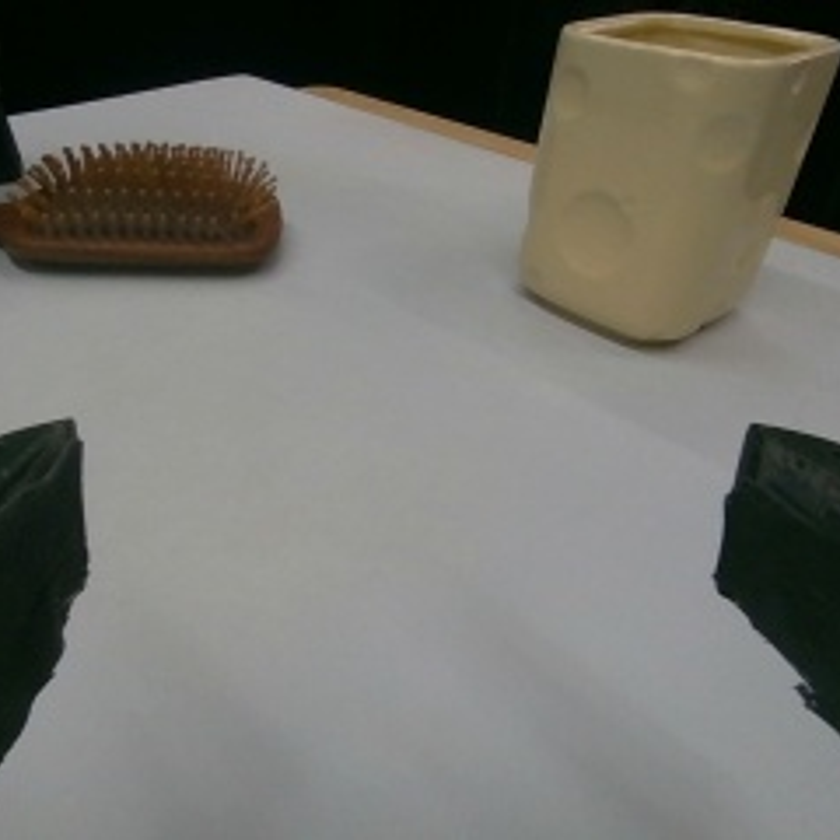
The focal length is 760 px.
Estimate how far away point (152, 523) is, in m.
0.22
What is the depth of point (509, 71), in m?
1.46
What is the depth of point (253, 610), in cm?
19.7
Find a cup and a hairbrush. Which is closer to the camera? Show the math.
Cup: at (684, 92), depth ≈ 25.1 cm
Hairbrush: at (131, 204), depth ≈ 35.0 cm
Comparison: 25.1 < 35.0
Closer to the camera: cup
